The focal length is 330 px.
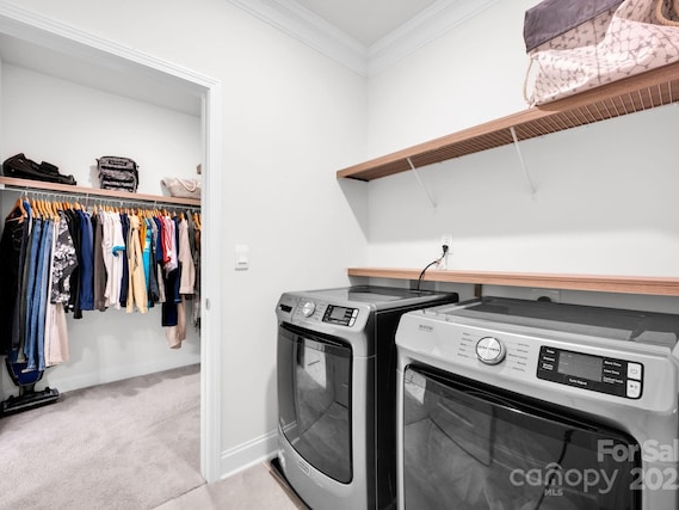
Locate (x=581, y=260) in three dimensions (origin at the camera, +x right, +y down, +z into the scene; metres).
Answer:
(1.05, 0.03, 1.45)

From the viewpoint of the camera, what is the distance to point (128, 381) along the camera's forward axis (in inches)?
120

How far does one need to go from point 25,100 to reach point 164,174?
1105mm

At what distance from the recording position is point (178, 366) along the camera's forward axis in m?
3.44

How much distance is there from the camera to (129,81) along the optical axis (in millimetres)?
2843

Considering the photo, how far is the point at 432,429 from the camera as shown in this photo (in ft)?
3.32

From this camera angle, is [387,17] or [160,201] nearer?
[387,17]

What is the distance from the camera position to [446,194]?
1942 mm

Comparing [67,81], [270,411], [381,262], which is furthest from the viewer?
[67,81]

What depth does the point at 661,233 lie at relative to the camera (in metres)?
1.26

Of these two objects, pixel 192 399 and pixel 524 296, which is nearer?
pixel 524 296

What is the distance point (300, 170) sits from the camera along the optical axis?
6.66 feet

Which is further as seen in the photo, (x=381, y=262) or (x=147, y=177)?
(x=147, y=177)

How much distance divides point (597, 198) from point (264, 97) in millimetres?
1718

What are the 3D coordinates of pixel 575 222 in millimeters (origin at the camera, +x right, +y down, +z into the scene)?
(1041, -142, 1465)

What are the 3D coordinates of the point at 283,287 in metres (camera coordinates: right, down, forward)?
(-0.33, 0.19, 1.95)

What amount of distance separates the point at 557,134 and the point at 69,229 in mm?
3224

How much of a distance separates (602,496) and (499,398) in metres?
0.26

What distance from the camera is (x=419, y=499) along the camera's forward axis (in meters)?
1.06

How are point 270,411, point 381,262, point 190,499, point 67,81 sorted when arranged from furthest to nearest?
point 67,81 → point 381,262 → point 270,411 → point 190,499

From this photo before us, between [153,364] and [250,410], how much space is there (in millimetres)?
2000

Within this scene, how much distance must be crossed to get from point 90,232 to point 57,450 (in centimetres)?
151

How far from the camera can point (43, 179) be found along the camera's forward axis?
8.32 feet
